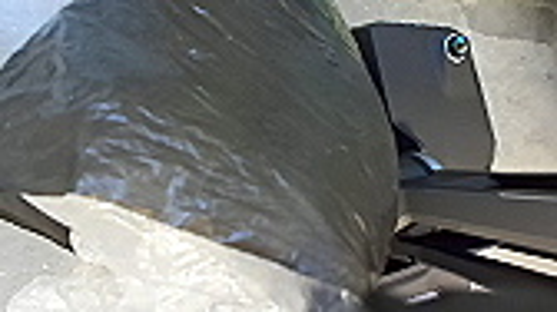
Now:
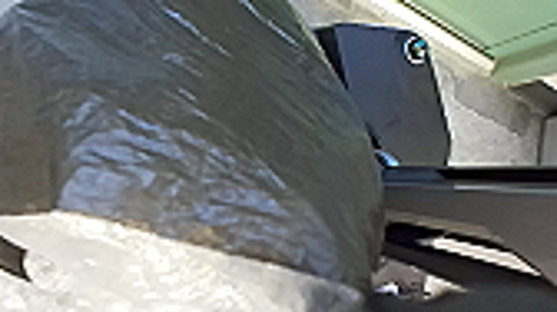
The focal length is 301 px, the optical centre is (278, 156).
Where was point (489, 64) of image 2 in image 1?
out of view
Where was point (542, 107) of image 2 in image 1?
out of view
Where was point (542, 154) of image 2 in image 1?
out of view
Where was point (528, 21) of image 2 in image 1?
out of view
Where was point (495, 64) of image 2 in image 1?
out of view
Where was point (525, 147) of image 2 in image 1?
out of view
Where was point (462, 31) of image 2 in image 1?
out of view
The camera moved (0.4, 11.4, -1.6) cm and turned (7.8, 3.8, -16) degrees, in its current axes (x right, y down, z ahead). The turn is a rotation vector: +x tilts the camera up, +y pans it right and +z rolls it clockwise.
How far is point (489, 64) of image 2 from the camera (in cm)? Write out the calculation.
In image 1: out of view, so can't triangulate
Depth ≈ 120.8 cm
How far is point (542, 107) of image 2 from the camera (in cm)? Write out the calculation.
In image 1: out of view, so can't triangulate
Depth ≈ 133.4 cm
